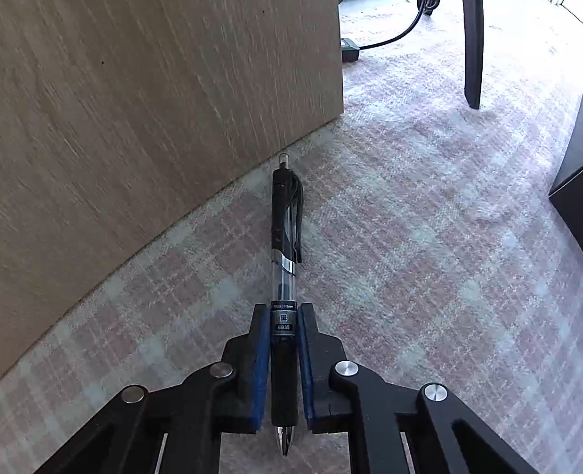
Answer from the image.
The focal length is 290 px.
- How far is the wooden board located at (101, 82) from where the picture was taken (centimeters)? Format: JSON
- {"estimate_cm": 7}
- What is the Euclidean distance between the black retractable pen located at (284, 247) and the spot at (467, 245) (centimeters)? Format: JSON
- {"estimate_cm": 10}
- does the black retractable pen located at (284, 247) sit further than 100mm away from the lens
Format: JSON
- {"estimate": true}
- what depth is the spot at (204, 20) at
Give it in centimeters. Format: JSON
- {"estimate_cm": 8}
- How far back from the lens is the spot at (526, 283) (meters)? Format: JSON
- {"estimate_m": 0.13}
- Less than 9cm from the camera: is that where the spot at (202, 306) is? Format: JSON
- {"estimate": false}
